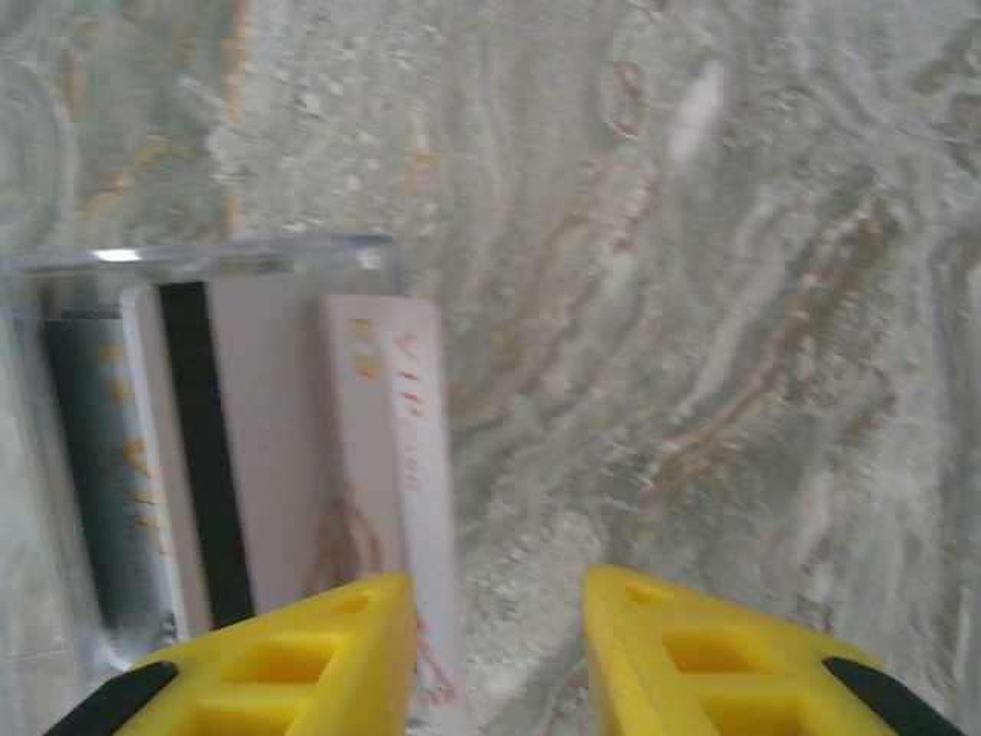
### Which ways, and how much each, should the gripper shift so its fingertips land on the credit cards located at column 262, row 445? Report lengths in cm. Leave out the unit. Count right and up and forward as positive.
[-4.7, +0.7, +3.3]

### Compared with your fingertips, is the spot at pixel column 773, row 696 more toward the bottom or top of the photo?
bottom

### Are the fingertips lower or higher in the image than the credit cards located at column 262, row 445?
lower

